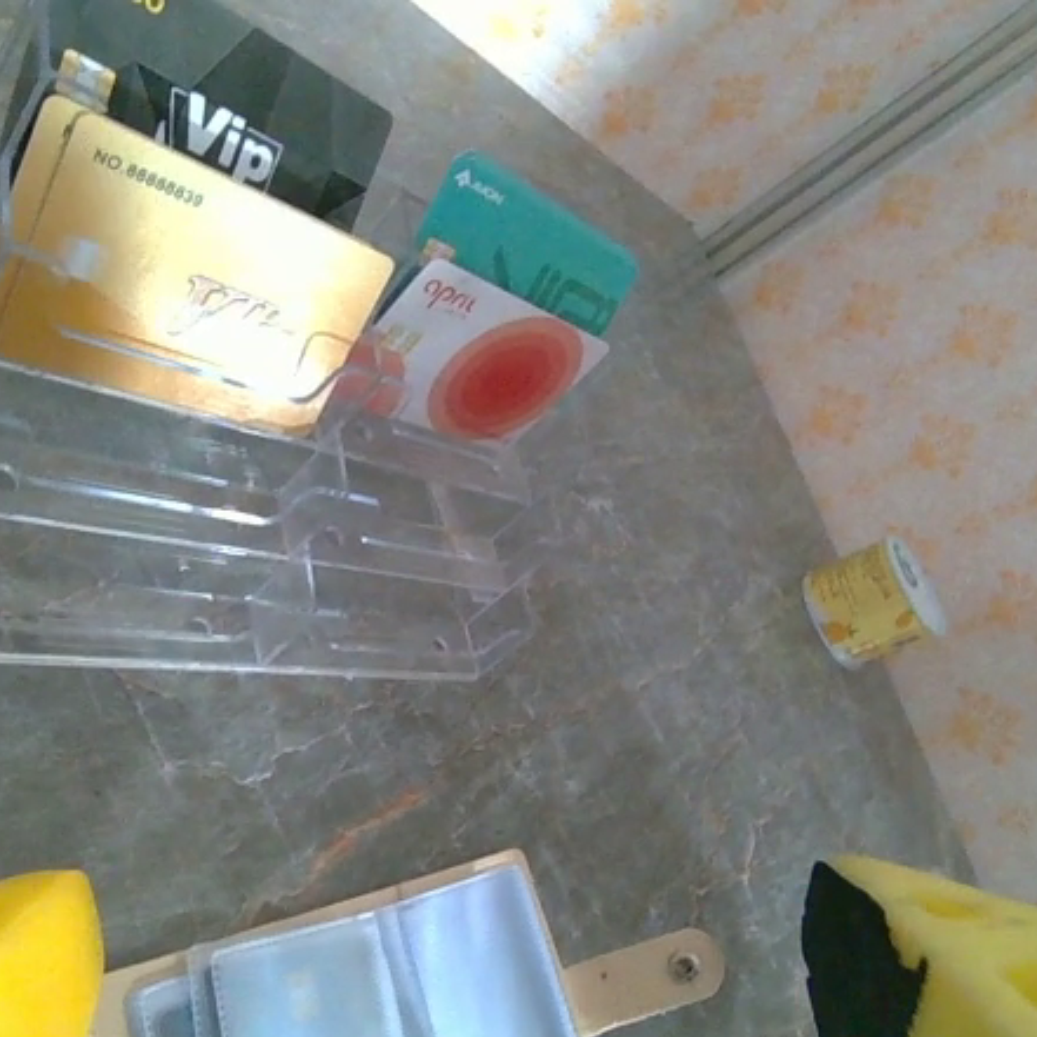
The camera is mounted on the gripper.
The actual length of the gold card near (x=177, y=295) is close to 9 cm.
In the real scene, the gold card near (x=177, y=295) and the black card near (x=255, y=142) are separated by 4 cm, point to point.
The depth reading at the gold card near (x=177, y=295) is 21 cm.
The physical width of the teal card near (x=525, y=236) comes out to 3 cm.
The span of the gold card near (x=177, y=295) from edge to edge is 6 cm.
